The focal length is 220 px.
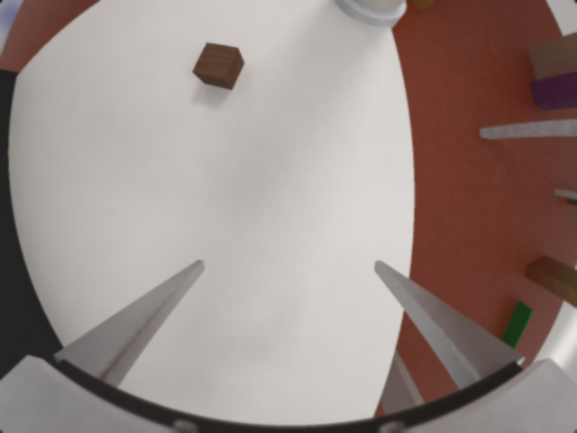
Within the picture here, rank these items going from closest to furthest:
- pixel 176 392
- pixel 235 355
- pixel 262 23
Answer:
pixel 262 23 < pixel 235 355 < pixel 176 392

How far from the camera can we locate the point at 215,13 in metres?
0.174

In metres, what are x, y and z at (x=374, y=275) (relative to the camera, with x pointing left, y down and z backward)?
(-0.100, 0.068, -0.239)

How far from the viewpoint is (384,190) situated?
8.63 inches

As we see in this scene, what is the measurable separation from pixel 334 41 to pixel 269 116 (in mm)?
116

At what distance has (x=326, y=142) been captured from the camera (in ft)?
0.687

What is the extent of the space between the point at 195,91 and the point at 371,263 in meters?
0.271

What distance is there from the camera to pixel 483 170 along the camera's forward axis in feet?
3.328

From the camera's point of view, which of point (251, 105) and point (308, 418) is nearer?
point (251, 105)

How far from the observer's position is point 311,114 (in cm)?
20.4

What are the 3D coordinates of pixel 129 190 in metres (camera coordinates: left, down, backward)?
(0.190, -0.031, -0.218)

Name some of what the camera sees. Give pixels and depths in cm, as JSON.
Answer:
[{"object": "cube", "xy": [219, 65], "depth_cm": 16.2}]

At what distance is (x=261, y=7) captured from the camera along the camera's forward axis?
0.174 meters

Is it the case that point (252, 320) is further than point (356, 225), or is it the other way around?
point (252, 320)

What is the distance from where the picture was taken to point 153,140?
20.7 cm

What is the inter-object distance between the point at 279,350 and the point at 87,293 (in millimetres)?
331

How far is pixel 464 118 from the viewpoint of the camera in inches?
37.51

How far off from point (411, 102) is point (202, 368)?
133.6 cm
